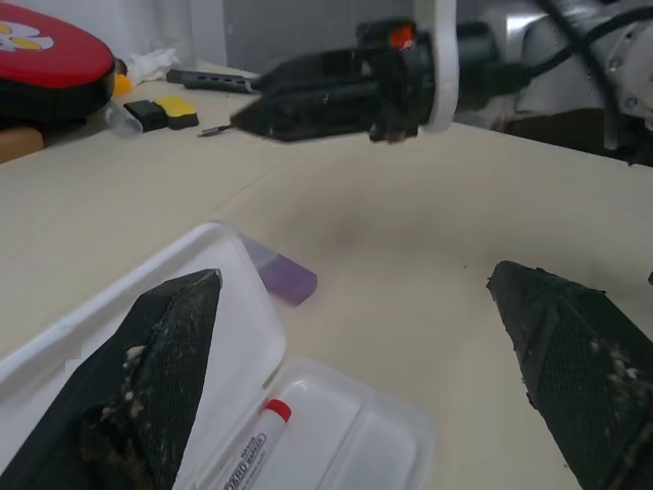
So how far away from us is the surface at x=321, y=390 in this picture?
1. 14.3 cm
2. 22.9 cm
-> 2
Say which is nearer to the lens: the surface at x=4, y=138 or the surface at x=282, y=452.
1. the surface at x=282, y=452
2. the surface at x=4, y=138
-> 1
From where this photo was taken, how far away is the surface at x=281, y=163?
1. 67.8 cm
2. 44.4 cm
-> 2
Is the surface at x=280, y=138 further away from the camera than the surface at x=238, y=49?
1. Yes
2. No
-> 2
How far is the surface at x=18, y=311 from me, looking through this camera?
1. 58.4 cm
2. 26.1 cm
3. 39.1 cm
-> 2
